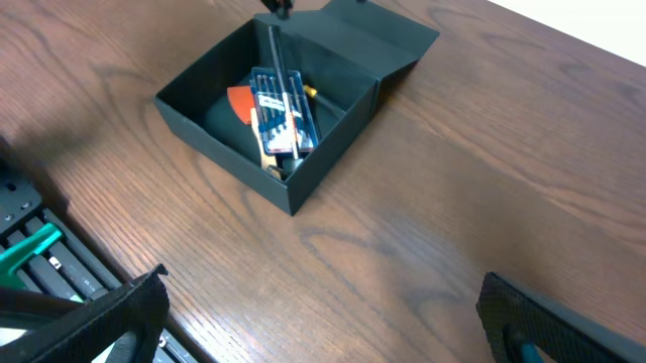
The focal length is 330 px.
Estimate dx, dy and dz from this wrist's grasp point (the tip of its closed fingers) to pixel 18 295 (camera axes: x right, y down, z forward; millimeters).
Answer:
(-200, 42, 121)

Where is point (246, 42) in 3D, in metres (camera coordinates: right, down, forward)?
(-0.102, -0.192, 0.457)

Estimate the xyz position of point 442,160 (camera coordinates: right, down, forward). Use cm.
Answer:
(16.3, -2.5, 43.4)

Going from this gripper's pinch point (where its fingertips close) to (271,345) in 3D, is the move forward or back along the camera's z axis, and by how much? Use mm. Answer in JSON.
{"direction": "forward", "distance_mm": 229}

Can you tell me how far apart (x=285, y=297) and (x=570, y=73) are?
56.0 centimetres

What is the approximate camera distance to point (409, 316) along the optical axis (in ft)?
1.118

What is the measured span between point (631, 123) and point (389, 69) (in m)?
0.373

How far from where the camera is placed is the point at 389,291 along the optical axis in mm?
352

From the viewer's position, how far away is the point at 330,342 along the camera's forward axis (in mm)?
327

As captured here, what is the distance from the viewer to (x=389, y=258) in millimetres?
369

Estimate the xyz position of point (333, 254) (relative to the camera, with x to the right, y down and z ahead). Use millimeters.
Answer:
(15, 84, 370)

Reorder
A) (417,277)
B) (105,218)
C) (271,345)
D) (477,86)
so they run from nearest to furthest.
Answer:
(271,345) → (417,277) → (105,218) → (477,86)

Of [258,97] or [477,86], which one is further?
[477,86]

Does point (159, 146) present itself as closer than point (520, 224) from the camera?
No

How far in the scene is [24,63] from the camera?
50.0 cm

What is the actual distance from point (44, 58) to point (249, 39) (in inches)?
13.17

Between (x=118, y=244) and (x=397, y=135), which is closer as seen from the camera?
(x=118, y=244)

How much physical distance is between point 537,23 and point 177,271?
2.299 ft

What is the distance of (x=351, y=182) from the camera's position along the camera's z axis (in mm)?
416

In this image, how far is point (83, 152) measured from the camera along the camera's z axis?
16.76 inches

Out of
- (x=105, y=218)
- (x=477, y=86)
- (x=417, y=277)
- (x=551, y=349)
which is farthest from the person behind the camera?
(x=477, y=86)

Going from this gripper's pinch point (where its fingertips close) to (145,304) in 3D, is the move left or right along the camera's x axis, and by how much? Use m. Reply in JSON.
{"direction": "left", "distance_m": 0.045}

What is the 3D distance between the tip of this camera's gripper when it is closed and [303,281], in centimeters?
27.1

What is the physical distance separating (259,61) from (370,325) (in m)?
0.396

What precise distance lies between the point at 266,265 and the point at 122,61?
0.403 metres

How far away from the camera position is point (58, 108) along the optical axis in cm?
46.0

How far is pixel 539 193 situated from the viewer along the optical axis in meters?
0.414
